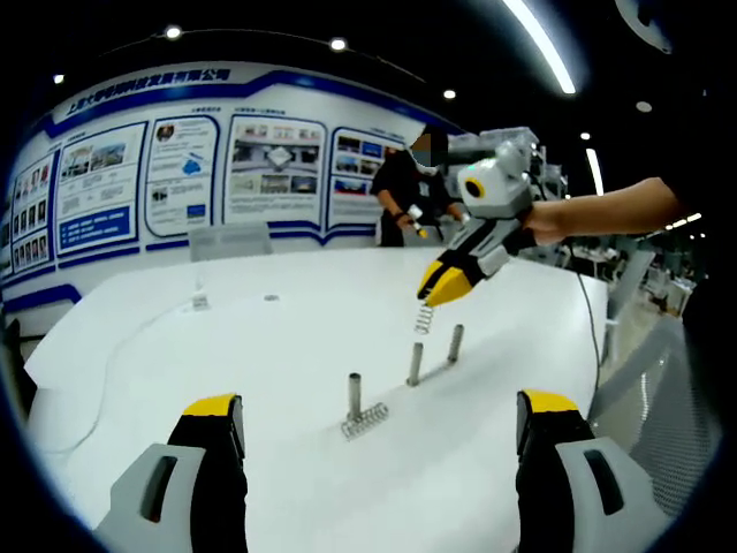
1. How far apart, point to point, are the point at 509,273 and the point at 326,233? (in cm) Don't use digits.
One hundred eighty-four centimetres.
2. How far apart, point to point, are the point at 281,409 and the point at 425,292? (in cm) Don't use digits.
Twenty-one centimetres.
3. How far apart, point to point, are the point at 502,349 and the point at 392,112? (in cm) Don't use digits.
Two hundred ninety-four centimetres.
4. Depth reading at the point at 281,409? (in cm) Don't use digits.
Twenty-two centimetres.
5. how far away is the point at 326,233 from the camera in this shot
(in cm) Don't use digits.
Two hundred thirty-nine centimetres.
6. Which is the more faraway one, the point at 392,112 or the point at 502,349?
The point at 392,112.
